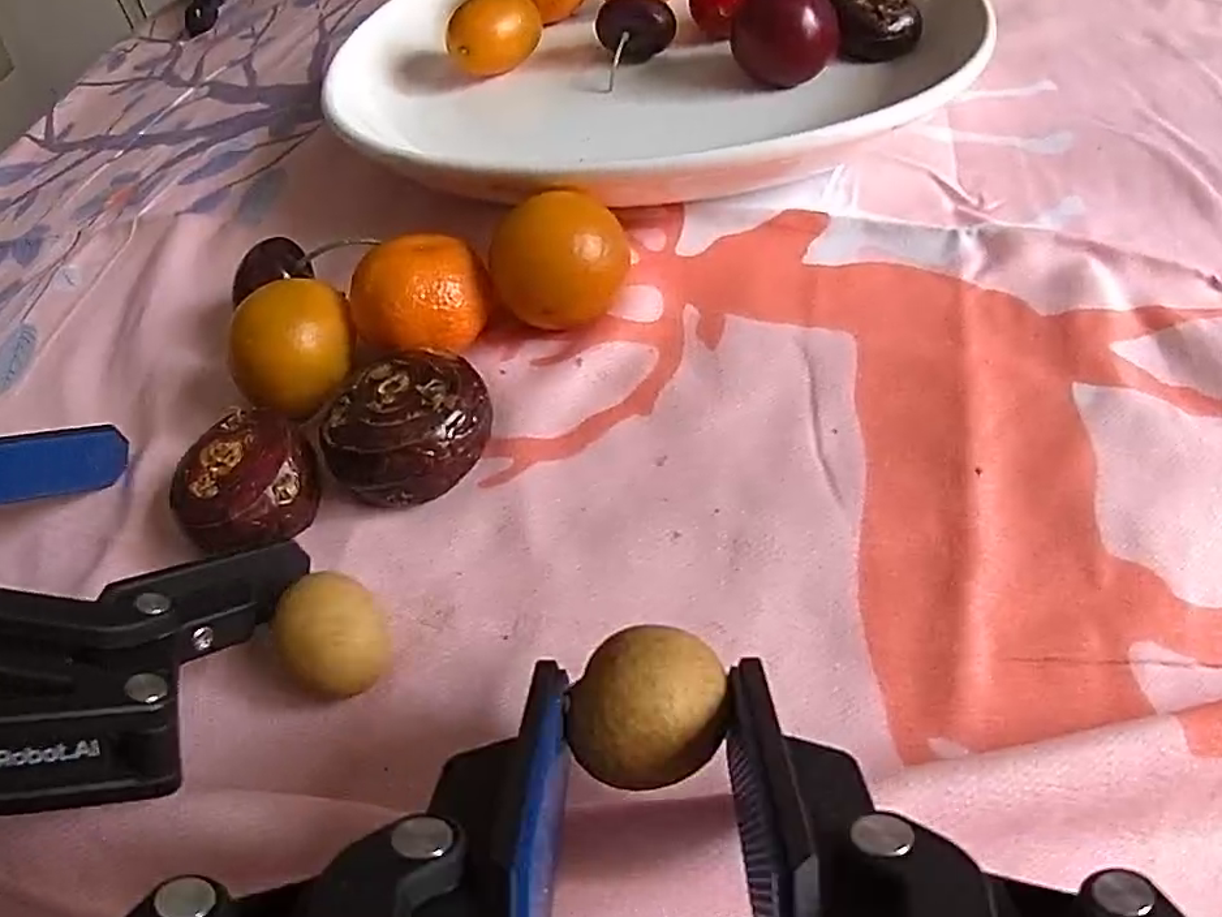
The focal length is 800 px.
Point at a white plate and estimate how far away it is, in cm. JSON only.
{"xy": [682, 129], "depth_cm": 25.5}
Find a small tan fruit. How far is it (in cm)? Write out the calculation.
Pixel: (653, 693)
Endpoints: (647, 625), (647, 790)
Apparent size = 790 - 625 = 165 px
Real size: about 2.4 cm
Distance = focal length * real size / apparent size = 800 * 2.4 / 165 = 11.6 cm
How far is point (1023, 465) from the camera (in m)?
0.167
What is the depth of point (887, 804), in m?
0.117
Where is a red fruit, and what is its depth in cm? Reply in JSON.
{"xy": [783, 35], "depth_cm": 24.3}
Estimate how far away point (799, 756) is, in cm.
9.5
